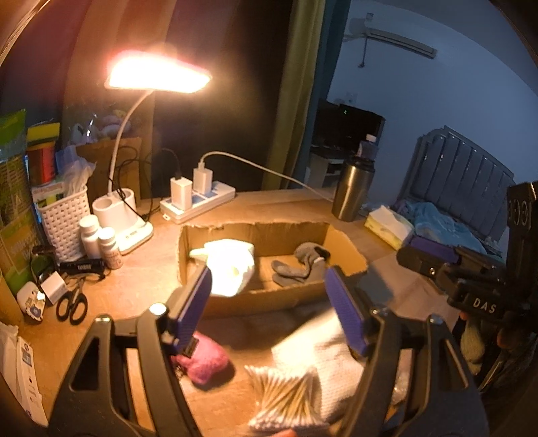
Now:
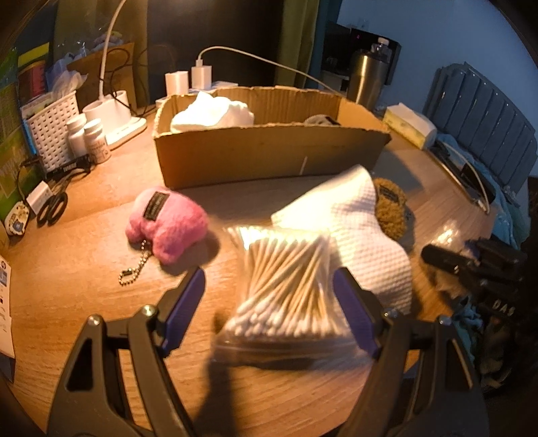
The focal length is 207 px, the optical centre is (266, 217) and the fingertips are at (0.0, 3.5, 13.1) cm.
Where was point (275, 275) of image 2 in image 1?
[278, 397]
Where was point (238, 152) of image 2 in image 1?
[247, 303]
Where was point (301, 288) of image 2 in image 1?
[294, 402]
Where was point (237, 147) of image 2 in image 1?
[246, 300]
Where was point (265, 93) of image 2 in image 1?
[264, 227]
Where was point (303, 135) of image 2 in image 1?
[296, 290]
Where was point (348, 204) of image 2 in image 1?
[327, 342]
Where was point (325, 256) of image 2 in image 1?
[309, 383]
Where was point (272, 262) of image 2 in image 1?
[276, 389]
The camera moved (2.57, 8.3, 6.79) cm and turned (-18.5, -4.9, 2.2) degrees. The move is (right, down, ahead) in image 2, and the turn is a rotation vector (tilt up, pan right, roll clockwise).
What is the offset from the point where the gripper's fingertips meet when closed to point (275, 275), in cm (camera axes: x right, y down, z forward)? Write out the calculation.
Match in image 1: (278, 397)
Lens distortion: too large to triangulate
Depth by eye ≈ 11.4 cm
Right of the camera = (x − centre x) × depth / focal length = (275 − 266) × 11.4 / 207 = 0.5 cm
Down from the camera = (y − centre y) × depth / focal length = (275 − 217) × 11.4 / 207 = 3.2 cm
Offset = (right, down, depth) − fingertips = (0.5, 3.2, 11.4) − (0.0, 3.5, 13.1) = (0.5, -0.3, -1.7) cm
Between the fingers? yes
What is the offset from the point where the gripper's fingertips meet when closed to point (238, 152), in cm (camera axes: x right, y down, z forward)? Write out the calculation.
Match in image 1: (247, 303)
Lens distortion: too large to triangulate
Depth by eye ≈ 18.0 cm
Right of the camera ≈ -2.6 cm
Down from the camera ≈ -5.9 cm
Offset = (right, down, depth) − fingertips = (-2.6, -5.9, 18.0) − (0.0, 3.5, 13.1) = (-2.6, -9.4, 4.9) cm
Between the fingers? no
